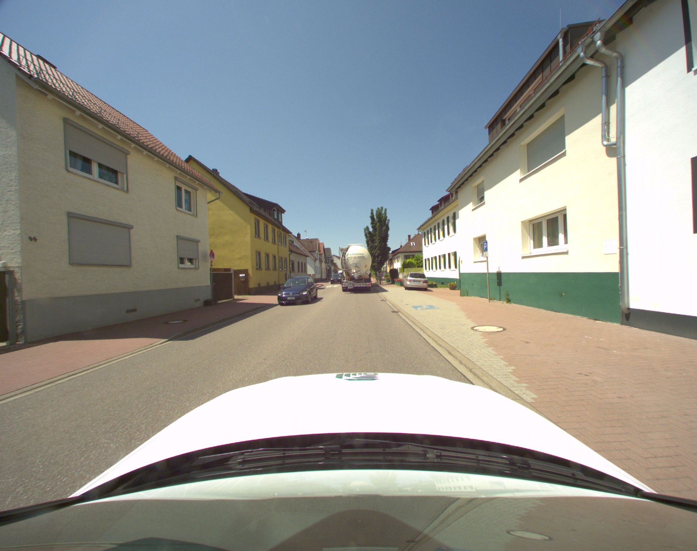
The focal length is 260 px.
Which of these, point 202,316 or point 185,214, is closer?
point 202,316

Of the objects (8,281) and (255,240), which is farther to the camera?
(255,240)

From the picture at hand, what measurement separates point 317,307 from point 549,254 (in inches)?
364

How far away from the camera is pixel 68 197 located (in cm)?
766

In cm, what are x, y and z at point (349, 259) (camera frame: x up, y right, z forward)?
(107, -32, 2014)

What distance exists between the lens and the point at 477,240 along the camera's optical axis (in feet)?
46.2

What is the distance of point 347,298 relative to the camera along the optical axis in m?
16.3

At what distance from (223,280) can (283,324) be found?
998 centimetres

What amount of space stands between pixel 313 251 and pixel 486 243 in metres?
43.5

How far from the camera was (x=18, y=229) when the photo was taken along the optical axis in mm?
6604

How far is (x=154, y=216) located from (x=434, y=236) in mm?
28148

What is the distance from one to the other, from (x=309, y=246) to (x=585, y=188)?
1951 inches

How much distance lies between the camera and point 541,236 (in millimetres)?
9371

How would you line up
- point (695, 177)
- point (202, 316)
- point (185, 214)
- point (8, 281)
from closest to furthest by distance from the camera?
point (695, 177) → point (8, 281) → point (202, 316) → point (185, 214)

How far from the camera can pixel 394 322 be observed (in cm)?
821

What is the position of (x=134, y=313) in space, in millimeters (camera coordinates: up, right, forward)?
(-1454, -8111, 9650)

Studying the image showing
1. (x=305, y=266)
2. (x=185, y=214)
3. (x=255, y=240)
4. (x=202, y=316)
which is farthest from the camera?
(x=305, y=266)

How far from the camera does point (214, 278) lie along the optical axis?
1534 centimetres

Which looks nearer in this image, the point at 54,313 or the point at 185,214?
the point at 54,313

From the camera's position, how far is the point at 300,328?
300 inches

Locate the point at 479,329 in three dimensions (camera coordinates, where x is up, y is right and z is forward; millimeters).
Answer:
(-1335, 3050, 6301)

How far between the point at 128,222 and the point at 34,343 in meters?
4.83

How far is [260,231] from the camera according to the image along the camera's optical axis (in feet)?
75.5
